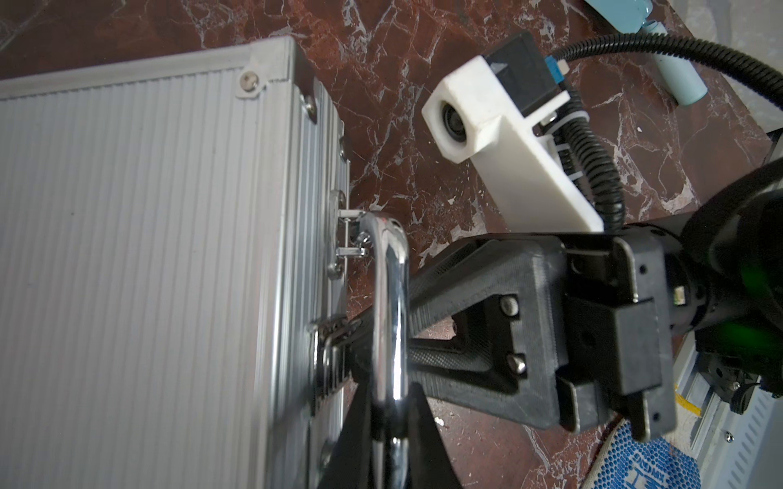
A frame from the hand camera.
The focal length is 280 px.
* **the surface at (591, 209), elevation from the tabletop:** 14.0 cm
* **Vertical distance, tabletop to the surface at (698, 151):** 0.0 cm
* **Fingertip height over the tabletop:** 12.5 cm
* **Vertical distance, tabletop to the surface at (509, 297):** 13.4 cm
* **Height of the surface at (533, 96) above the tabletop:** 13.8 cm
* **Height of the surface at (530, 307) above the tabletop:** 13.8 cm
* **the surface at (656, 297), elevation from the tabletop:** 15.9 cm
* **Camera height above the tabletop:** 22.4 cm
